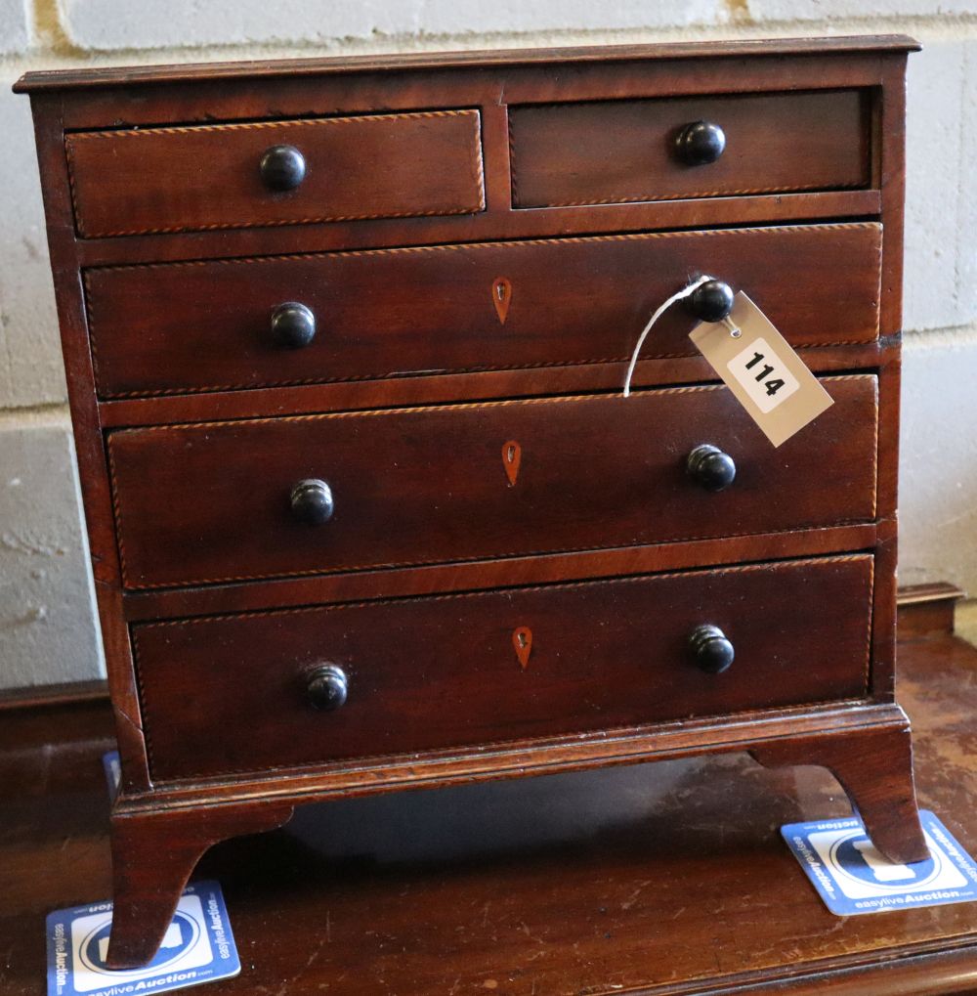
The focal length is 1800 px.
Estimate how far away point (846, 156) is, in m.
0.869
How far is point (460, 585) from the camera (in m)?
0.895
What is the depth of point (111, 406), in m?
0.845
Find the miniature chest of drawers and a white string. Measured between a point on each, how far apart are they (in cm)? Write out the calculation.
Miniature chest of drawers: pixel (471, 427), depth ≈ 87.5 cm
White string: pixel (652, 323), depth ≈ 86.5 cm
Offset in the image plane ≈ 10.0 cm
Depth offset = 87.5 − 86.5 = 1.0 cm
Total distance = √(offset in the image plane² + depth offset²) = √(10.0² + 1.0²) = 10.0 cm
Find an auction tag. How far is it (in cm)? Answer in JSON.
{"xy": [761, 370], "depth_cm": 87.0}
